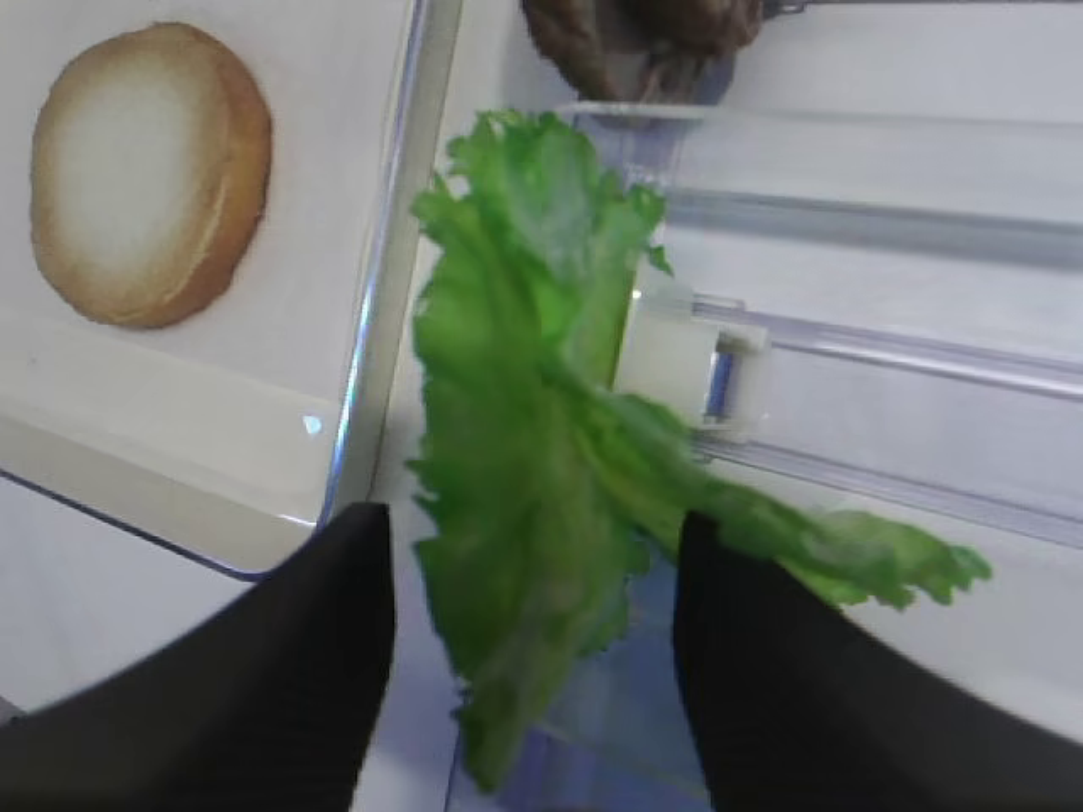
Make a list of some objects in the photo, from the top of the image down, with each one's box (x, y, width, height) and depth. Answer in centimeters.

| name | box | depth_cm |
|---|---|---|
| white tray | [0, 0, 425, 573] | 26.0 |
| bread bun | [30, 24, 242, 304] | 25.2 |
| clear plastic container | [572, 103, 511, 443] | 17.0 |
| clear plastic container | [448, 565, 263, 247] | 19.7 |

